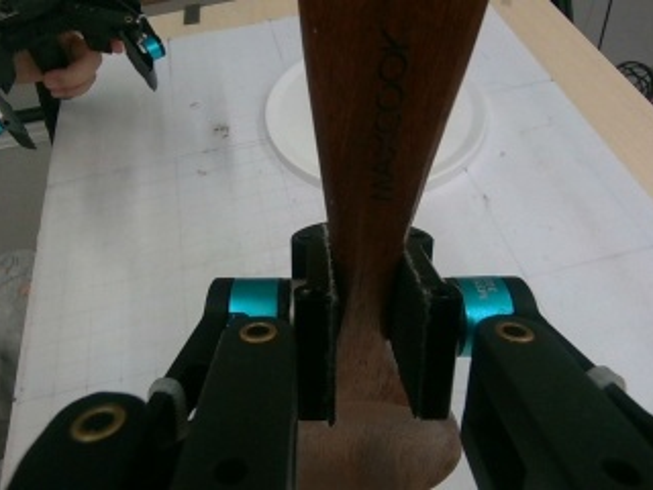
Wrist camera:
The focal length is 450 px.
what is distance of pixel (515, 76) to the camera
456 mm
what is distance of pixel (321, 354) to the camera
80 mm
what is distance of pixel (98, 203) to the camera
386 mm
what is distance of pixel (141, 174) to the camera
402 mm
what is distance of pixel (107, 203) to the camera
386 mm
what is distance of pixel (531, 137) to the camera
406 mm
